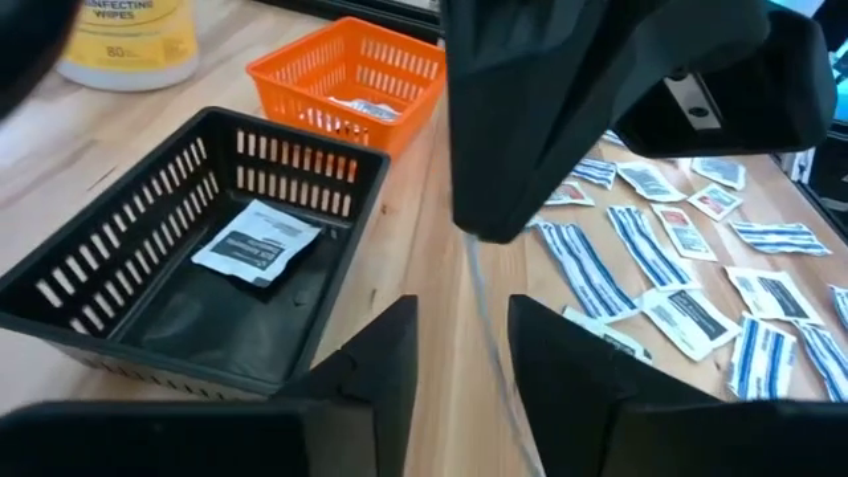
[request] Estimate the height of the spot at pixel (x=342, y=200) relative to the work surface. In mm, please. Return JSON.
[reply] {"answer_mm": 19}
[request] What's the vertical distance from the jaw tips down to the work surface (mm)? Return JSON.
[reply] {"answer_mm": 111}
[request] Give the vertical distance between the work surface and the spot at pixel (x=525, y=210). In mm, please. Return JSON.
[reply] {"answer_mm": 143}
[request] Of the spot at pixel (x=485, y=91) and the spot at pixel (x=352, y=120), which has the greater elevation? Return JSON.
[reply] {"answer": "spot at pixel (x=485, y=91)"}
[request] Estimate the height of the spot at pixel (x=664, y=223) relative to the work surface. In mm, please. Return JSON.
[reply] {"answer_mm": 0}
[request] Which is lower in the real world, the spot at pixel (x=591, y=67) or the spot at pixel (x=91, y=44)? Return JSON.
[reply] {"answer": "spot at pixel (x=91, y=44)"}
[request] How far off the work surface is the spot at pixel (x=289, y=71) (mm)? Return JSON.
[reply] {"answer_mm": 42}
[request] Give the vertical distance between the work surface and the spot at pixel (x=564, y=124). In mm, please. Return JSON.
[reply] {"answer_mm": 158}
